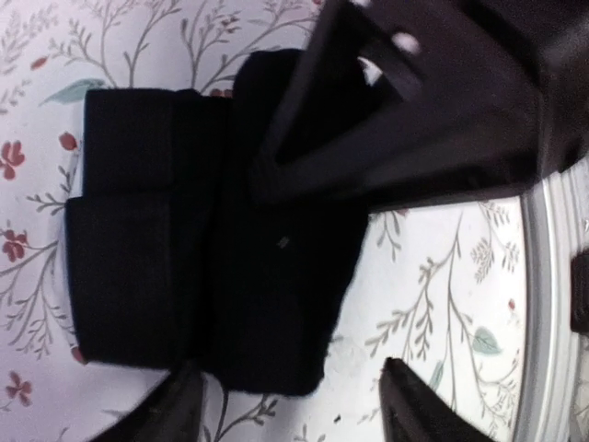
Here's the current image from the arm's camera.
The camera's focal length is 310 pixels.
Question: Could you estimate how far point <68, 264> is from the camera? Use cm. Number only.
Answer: 8.0

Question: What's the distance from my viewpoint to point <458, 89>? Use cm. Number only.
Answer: 4.4

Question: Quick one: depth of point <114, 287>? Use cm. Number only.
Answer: 8.2

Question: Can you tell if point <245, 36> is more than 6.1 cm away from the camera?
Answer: Yep

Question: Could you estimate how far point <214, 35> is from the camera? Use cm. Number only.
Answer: 12.8

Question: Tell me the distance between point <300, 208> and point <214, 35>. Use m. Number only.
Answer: 0.100

